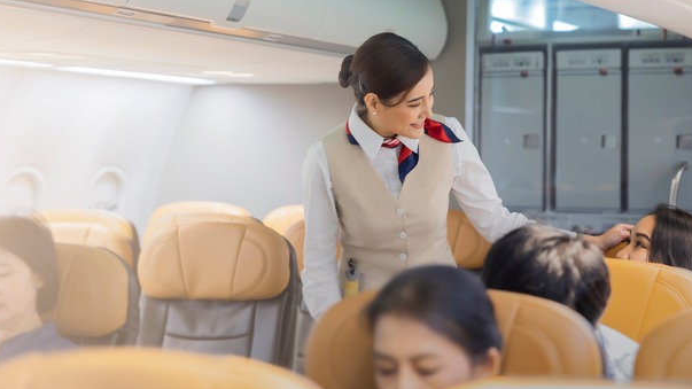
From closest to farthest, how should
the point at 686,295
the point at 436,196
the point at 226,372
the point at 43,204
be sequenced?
1. the point at 226,372
2. the point at 686,295
3. the point at 436,196
4. the point at 43,204

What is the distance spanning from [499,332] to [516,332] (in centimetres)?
4

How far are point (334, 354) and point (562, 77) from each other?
24.0 ft

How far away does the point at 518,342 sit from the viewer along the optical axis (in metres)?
1.97

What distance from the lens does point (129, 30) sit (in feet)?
17.3

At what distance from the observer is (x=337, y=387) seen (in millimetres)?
2028

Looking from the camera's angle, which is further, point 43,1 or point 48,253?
point 43,1

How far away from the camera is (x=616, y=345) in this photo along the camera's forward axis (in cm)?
267

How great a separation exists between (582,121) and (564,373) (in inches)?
290

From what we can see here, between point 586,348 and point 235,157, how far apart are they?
8.01 meters

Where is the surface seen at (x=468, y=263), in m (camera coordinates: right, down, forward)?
(0.66, 0.37, 5.73)

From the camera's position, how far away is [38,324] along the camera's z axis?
3.08 metres

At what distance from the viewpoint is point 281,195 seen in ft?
31.8

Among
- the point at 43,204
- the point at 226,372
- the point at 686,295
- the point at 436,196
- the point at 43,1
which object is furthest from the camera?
the point at 43,204

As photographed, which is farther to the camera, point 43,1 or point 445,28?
point 445,28

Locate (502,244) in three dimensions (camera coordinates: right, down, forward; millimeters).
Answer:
(345, 112, 2359)

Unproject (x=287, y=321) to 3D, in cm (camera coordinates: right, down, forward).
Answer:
(-26, 57, 477)

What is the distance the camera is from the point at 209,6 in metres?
5.17

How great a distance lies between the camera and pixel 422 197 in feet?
11.4

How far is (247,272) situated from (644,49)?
522 cm

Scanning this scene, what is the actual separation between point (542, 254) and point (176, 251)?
266cm

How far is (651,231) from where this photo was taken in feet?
11.7
